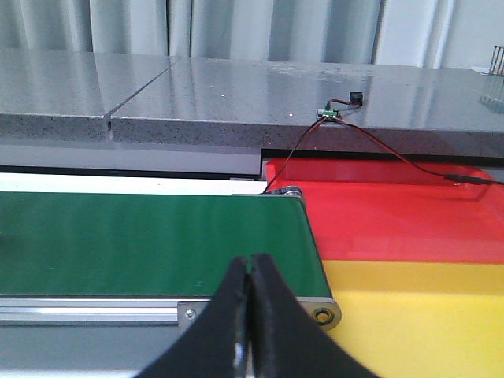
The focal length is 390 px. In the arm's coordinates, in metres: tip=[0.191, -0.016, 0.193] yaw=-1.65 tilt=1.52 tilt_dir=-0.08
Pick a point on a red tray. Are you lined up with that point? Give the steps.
Red tray: at (373, 210)
Where the gripper would land if lowered vertically: below the picture
Offset right in the picture ≈ 0.159 m
Offset up in the picture ≈ 0.369 m
Picture right, in the arm's axes = (cos(yaw), sin(yaw)) = (cos(-1.65), sin(-1.65)) = (-0.079, -0.997)
Picture up, in the arm's axes = (-sin(yaw), cos(yaw)) = (0.997, -0.079)
Move = offset right · picture right + offset up · picture up = 0.159 · (-0.079, -0.997) + 0.369 · (0.997, -0.079) = (0.355, -0.188) m
Goal = tip + move = (0.191, -0.016) + (0.355, -0.188) = (0.546, -0.204) m
Distance to move = √(0.355² + (-0.188)²) = 0.402 m
Lined up (within 0.02 m)? 0.402 ≥ 0.02, so no
